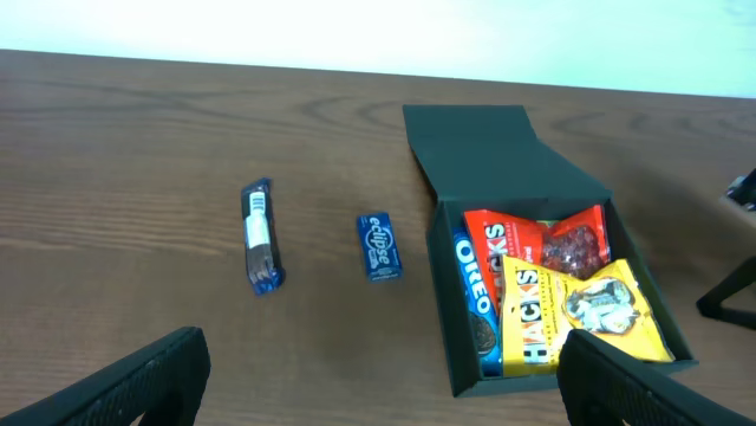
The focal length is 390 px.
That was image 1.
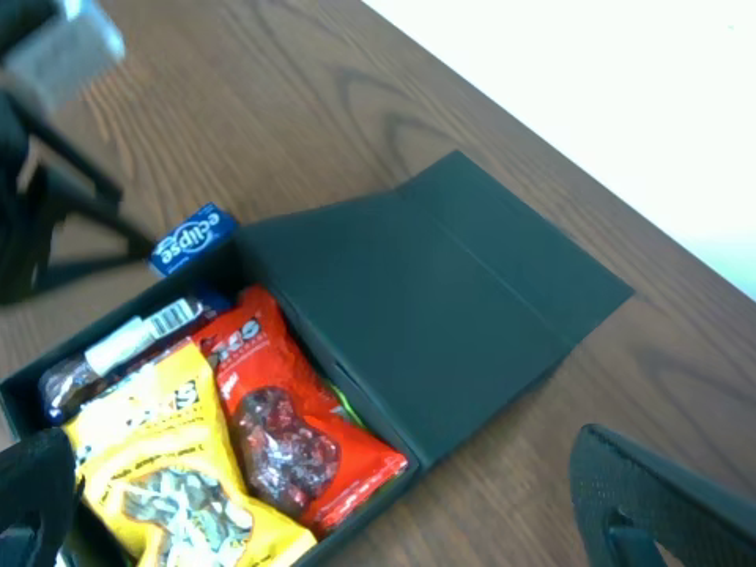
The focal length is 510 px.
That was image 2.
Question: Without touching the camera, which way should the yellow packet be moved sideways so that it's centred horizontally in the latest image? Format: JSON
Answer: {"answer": "right"}

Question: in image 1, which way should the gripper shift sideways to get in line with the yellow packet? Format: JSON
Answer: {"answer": "right"}

